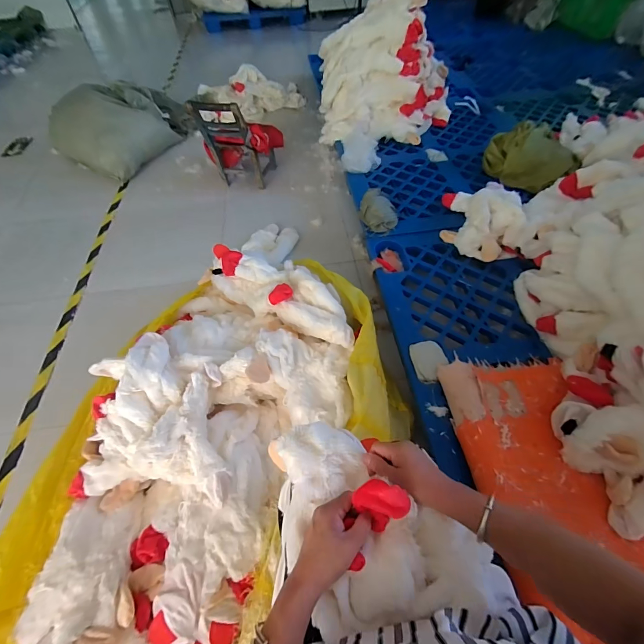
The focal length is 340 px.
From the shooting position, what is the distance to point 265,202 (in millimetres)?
1855

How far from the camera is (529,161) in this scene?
1.517 meters

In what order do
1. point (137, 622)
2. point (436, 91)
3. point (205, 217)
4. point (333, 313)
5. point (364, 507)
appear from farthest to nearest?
point (436, 91) → point (205, 217) → point (333, 313) → point (137, 622) → point (364, 507)

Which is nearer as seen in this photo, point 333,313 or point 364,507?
point 364,507

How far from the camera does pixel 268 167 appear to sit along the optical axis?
6.572 feet

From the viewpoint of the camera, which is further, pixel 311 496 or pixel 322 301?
pixel 322 301

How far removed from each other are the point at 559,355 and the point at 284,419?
0.822 m

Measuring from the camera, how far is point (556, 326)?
100.5 centimetres

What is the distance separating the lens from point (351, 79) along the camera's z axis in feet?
6.024

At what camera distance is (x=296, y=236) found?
5.119 ft

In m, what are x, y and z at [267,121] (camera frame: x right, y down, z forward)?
(-0.401, -1.466, 2.499)

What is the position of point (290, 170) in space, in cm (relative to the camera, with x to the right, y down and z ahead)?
(-18.4, -88.4, 199.1)

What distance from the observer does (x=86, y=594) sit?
2.303 feet

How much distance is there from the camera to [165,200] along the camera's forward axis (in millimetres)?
1834

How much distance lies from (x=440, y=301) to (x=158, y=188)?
164.8 centimetres

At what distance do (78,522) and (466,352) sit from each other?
43.94 inches

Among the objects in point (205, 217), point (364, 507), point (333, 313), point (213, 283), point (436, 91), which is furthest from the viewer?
point (436, 91)

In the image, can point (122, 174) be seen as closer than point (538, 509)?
No

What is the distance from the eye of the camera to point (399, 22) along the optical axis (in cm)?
180.6

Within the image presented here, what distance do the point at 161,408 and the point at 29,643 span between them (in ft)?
1.605

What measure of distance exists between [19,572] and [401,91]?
2381 millimetres

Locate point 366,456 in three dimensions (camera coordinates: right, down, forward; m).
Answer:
(0.069, 0.207, 0.525)

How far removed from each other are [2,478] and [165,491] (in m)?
0.556
